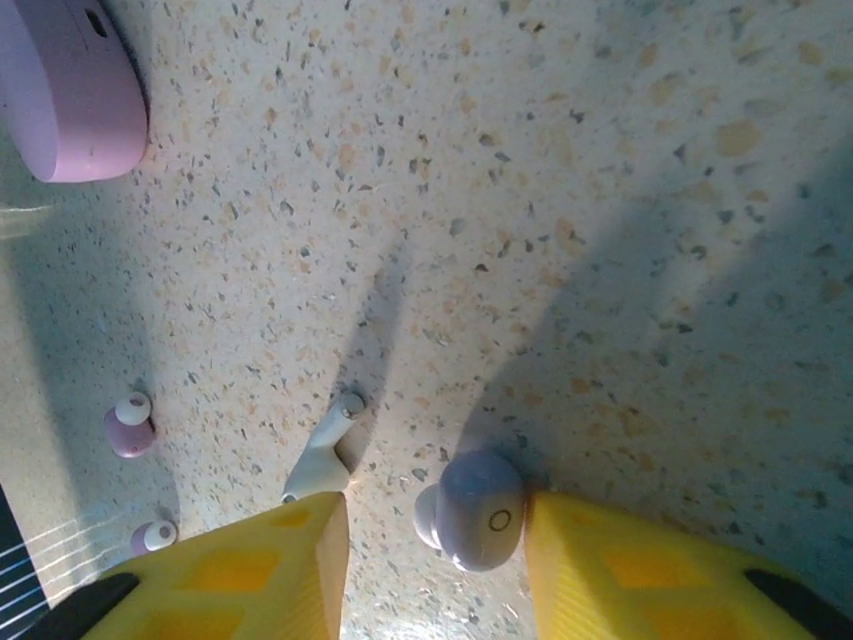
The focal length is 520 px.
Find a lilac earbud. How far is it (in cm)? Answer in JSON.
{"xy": [477, 510], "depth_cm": 8.9}
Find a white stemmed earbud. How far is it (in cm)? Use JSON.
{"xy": [324, 454], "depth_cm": 12.3}
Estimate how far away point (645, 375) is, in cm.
7.5
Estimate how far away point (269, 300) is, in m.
0.130
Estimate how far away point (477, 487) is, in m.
0.089
